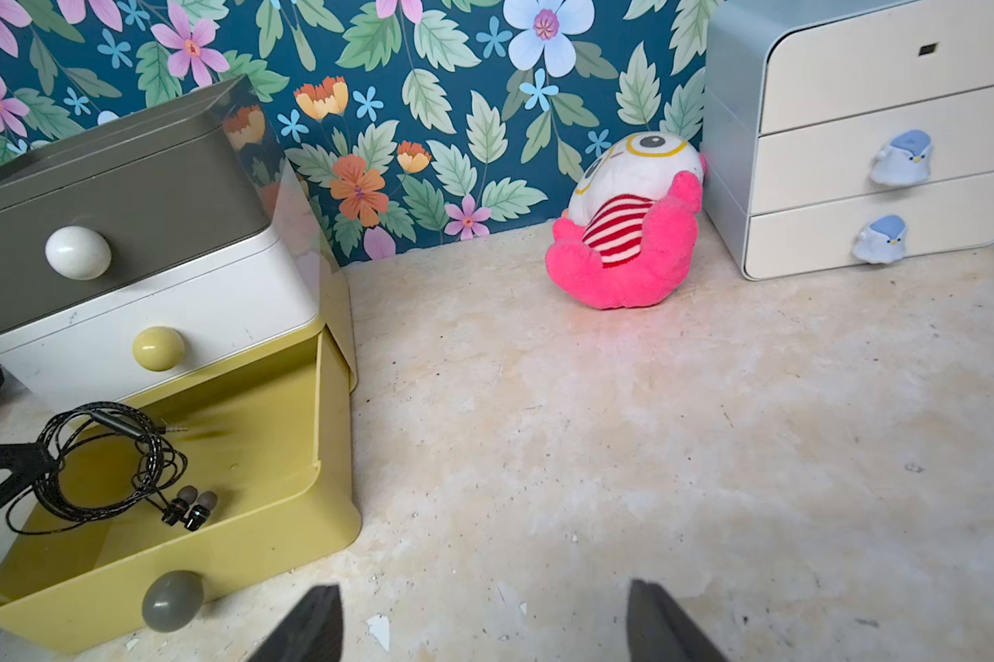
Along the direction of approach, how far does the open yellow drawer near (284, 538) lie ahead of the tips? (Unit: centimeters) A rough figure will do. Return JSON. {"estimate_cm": 13}
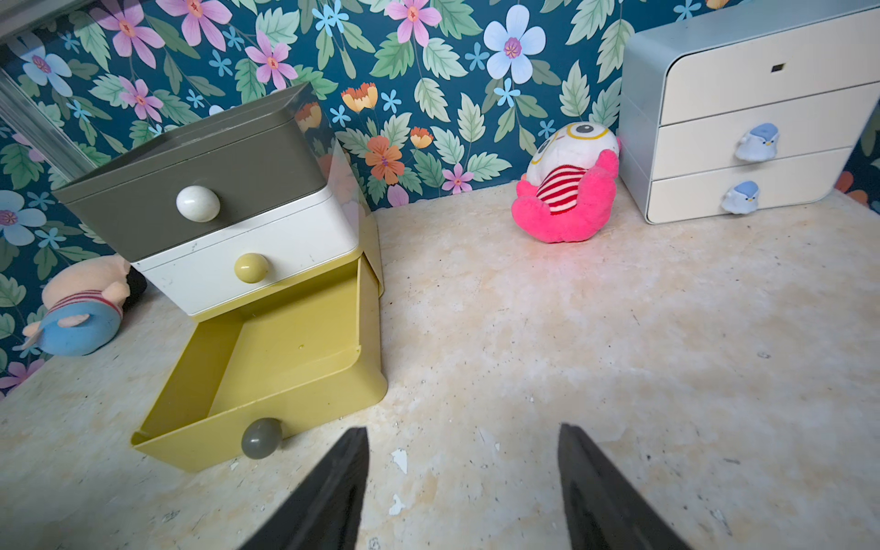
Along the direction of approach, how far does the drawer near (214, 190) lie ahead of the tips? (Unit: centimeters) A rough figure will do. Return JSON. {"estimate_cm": 21}
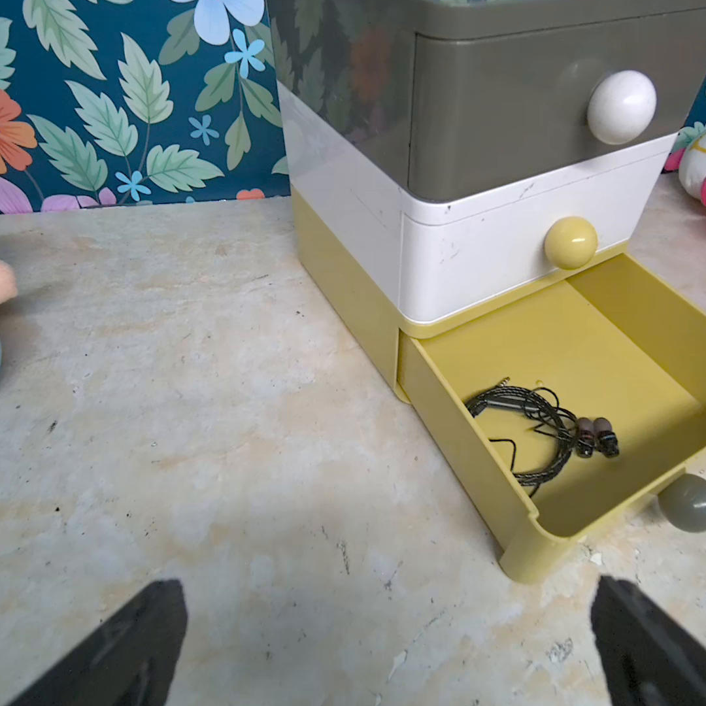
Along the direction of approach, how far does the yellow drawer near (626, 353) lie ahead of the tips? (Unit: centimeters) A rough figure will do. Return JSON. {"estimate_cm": 24}
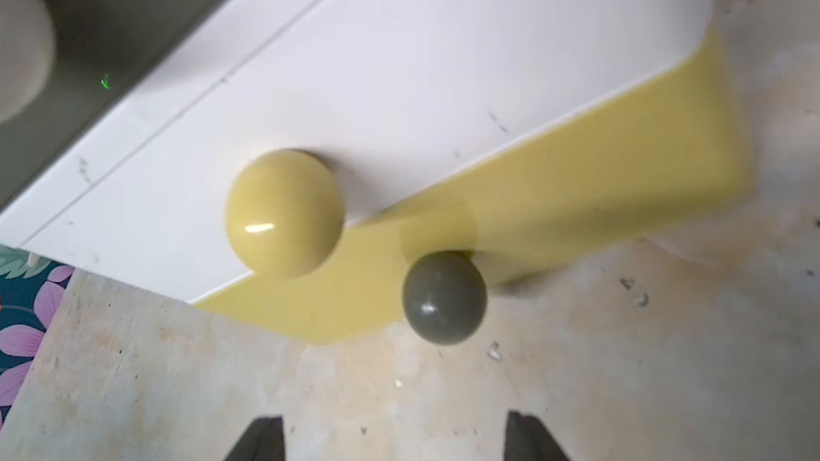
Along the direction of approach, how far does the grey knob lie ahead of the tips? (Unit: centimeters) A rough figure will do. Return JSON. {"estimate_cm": 6}
